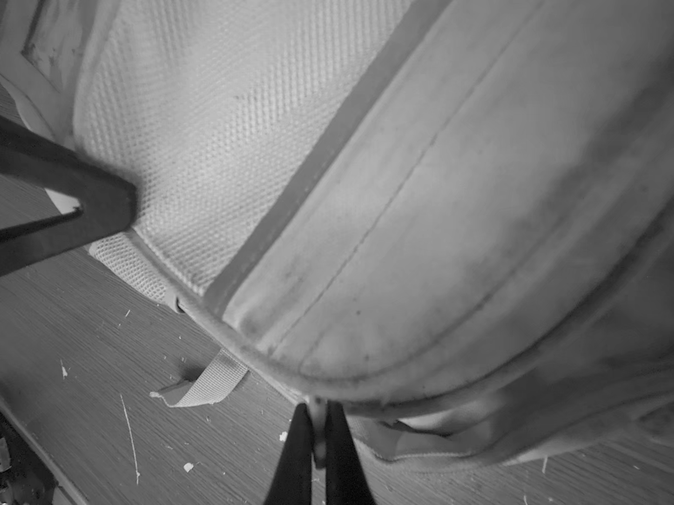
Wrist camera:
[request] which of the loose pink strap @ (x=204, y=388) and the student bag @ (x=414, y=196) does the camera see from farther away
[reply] The loose pink strap
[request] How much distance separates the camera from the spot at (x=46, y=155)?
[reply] Around 3.0 inches
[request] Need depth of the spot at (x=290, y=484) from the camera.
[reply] Around 2.4 inches
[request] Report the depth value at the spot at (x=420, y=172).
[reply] Around 2.9 inches
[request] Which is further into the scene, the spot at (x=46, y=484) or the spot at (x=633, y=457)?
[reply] The spot at (x=46, y=484)
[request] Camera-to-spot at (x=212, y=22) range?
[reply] Around 3.2 inches
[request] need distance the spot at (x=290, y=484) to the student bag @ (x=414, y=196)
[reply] Around 2.7 inches
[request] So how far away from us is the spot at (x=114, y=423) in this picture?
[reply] Around 10.7 inches
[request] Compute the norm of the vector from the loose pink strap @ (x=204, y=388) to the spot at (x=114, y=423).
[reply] Around 7.1 inches
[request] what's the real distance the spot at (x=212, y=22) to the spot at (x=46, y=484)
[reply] Around 19.5 inches
